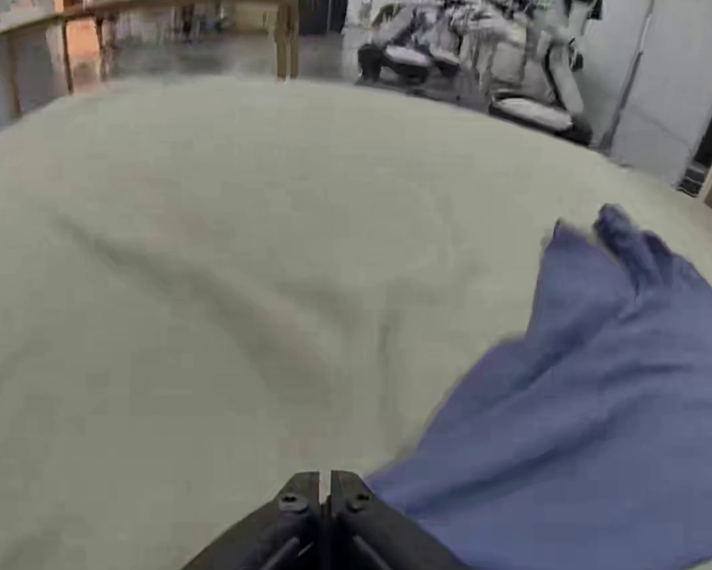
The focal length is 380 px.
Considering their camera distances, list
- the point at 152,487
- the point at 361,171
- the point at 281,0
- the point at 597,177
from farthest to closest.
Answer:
the point at 281,0 → the point at 597,177 → the point at 361,171 → the point at 152,487

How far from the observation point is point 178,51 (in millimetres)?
4746

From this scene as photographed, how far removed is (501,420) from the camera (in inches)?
7.16

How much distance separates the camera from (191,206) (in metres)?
0.34

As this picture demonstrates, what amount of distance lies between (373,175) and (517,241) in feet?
0.61

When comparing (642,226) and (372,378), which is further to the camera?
(642,226)

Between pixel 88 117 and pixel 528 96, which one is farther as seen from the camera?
pixel 528 96

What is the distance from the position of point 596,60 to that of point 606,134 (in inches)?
32.76

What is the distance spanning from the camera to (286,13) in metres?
1.39

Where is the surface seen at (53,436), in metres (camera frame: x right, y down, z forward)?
(-0.160, 0.079, 0.146)

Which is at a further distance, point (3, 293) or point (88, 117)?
point (88, 117)

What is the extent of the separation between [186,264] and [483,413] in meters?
0.23

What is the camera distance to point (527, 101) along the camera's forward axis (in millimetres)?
2192

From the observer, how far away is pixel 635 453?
0.17m

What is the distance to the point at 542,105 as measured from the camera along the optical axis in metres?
2.18

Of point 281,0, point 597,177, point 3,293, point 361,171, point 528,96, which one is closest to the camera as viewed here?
point 3,293

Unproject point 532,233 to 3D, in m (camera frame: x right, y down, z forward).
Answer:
(0.205, -0.061, 0.409)

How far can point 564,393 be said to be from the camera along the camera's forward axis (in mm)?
200

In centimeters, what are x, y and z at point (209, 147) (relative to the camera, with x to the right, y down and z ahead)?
(-19.1, -18.6, 45.9)

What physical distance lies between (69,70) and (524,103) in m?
3.05

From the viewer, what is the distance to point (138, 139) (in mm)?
471

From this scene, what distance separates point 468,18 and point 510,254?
4.37 m

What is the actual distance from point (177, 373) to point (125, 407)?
36mm
